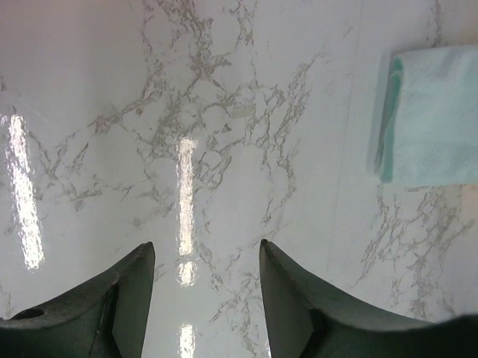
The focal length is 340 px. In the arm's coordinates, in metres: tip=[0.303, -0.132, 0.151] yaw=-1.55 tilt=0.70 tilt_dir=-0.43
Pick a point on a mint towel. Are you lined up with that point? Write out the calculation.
Mint towel: at (429, 134)
Where the gripper would land if lowered straight down: (147, 188)
Offset right in the image ≈ 0.272 m
Offset up in the image ≈ 0.039 m
Image right, in the arm's axes = (cos(yaw), sin(yaw)) = (cos(-1.55), sin(-1.55)) = (0.021, -1.000)
Image up, in the arm's axes = (-sin(yaw), cos(yaw)) = (1.000, 0.021)
Move = offset right × image right + offset up × image up = 0.272 × (0.021, -1.000) + 0.039 × (1.000, 0.021) = (0.045, -0.271) m
Target = tip + move = (0.303, -0.132) + (0.045, -0.271) = (0.348, -0.403) m
Distance to move = √(0.045² + (-0.271)²) = 0.275 m
Lined up (within 0.02 m)? 0.275 ≥ 0.02, so no
